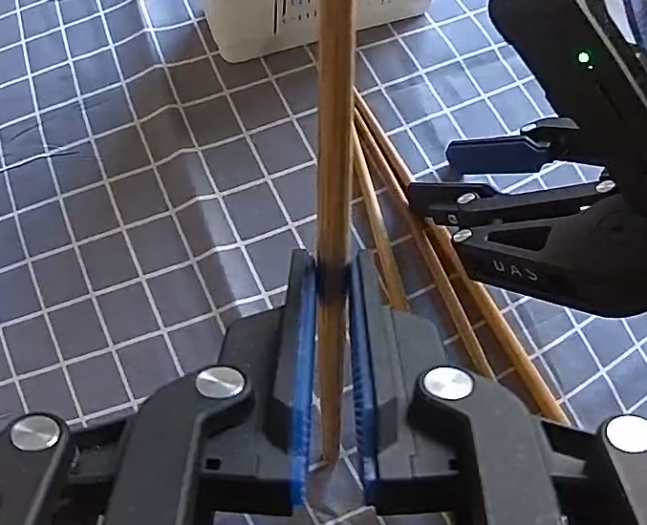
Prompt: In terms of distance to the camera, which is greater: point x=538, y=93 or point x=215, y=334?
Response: point x=538, y=93

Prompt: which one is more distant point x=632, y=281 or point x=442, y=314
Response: point x=442, y=314

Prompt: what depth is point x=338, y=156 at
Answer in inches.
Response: 4.1 inches

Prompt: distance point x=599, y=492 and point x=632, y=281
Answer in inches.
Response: 4.3 inches

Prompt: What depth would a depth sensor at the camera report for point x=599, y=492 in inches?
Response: 2.8 inches

